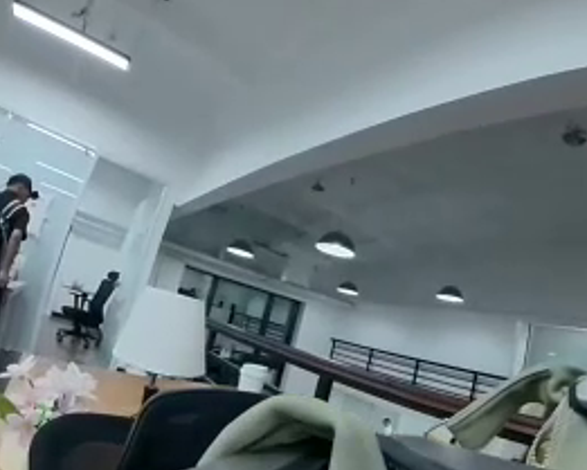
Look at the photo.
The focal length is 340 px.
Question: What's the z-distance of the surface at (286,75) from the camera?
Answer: roughly 3.16 metres

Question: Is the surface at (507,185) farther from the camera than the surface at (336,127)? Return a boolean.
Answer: true

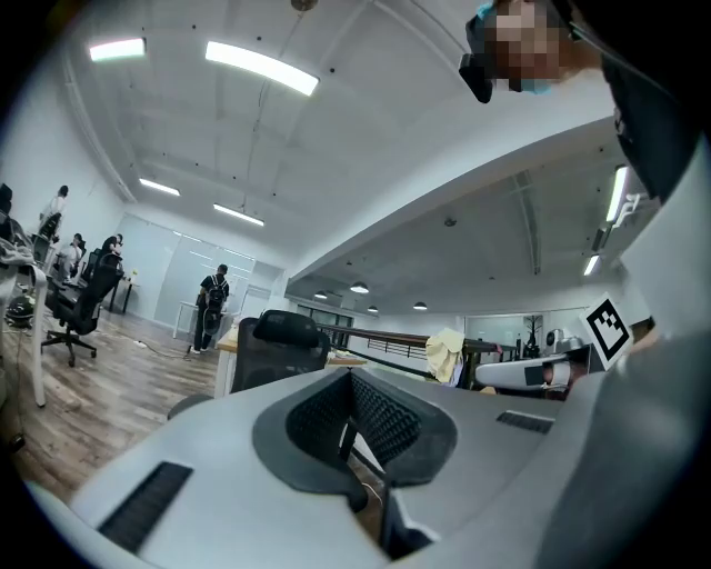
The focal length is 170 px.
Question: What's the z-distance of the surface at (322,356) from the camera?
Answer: roughly 0.89 metres

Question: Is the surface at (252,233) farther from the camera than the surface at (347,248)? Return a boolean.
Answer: true

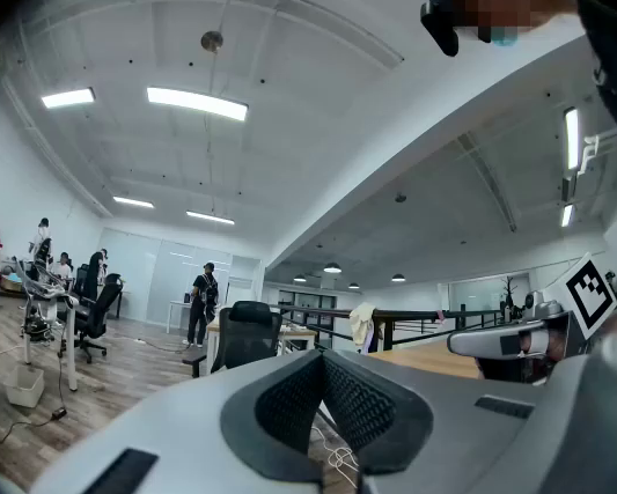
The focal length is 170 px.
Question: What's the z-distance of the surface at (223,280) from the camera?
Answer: roughly 4.86 metres

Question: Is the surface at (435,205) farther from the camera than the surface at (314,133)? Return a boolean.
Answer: true

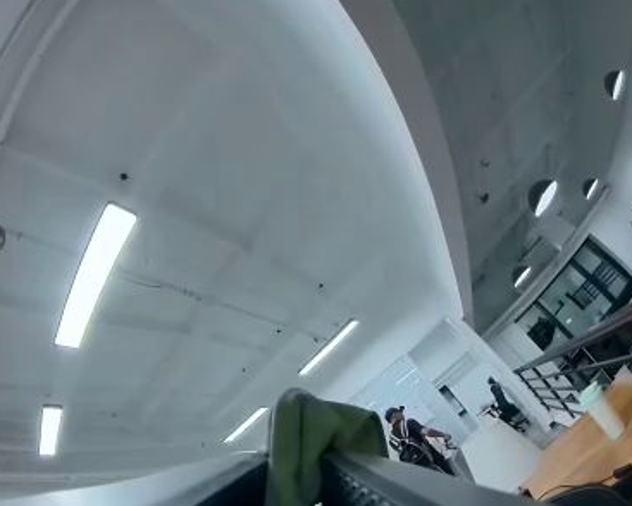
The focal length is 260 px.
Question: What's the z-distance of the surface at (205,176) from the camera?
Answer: roughly 2.34 metres

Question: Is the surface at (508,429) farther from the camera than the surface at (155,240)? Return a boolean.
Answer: false

